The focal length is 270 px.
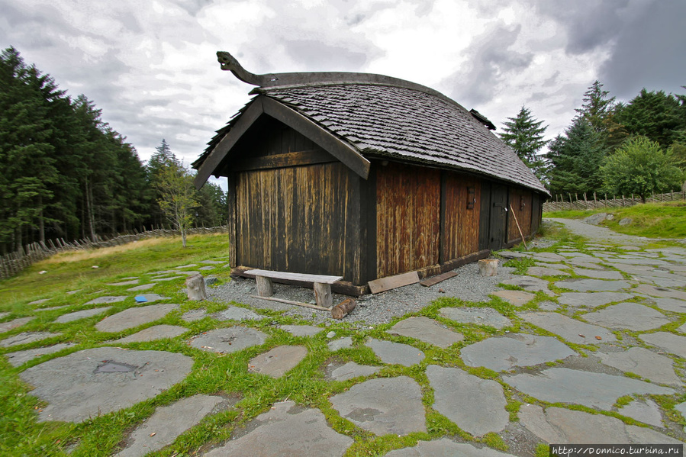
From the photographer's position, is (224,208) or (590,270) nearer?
(590,270)

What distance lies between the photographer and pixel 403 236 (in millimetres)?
5043

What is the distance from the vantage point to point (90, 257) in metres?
15.7

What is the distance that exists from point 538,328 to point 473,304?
3.01 feet

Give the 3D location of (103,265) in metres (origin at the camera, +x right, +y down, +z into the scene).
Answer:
(-11.52, 1.76, 12.93)

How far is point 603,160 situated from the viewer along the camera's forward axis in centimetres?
2733

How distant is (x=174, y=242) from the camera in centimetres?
2097

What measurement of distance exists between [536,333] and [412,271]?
2240 mm

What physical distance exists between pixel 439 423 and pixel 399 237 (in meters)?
3.42

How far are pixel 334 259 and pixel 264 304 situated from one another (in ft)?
4.57

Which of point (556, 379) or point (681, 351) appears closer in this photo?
point (556, 379)

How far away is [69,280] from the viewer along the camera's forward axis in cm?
1010

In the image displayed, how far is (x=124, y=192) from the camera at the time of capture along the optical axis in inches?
1273

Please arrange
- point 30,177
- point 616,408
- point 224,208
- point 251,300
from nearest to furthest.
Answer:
point 616,408 < point 251,300 < point 30,177 < point 224,208

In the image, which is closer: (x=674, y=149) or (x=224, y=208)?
(x=674, y=149)

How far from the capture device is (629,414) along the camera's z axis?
5.88ft

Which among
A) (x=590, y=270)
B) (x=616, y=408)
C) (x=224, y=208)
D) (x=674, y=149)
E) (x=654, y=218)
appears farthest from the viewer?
(x=224, y=208)

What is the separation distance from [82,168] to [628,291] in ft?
116

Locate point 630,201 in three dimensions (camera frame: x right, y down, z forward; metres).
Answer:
(23.42, -2.24, 21.89)

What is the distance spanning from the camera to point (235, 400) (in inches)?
82.8

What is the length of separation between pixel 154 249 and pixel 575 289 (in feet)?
69.6

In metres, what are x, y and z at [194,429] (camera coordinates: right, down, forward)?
(-0.98, 1.32, 1.76)

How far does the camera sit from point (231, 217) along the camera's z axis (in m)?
6.05
